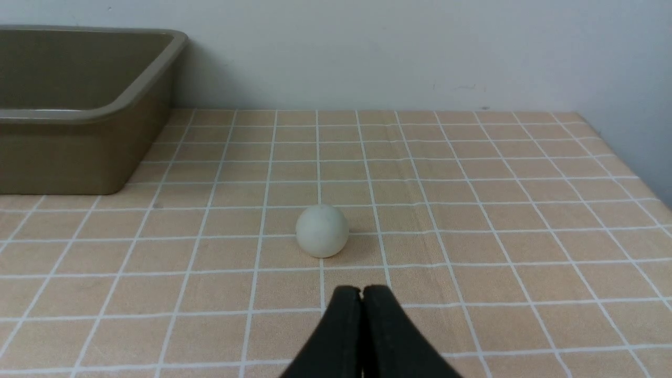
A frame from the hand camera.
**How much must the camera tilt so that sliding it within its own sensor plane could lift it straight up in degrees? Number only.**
33

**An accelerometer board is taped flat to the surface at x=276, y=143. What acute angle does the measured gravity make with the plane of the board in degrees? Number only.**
90

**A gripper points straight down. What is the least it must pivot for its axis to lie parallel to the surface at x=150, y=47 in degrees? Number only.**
1

